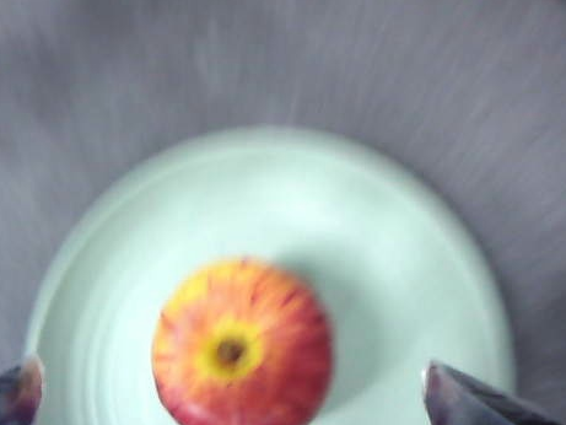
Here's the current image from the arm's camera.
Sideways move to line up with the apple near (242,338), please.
Right 0.2 cm
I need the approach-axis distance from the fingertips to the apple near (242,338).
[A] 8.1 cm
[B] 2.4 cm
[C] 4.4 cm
[C]
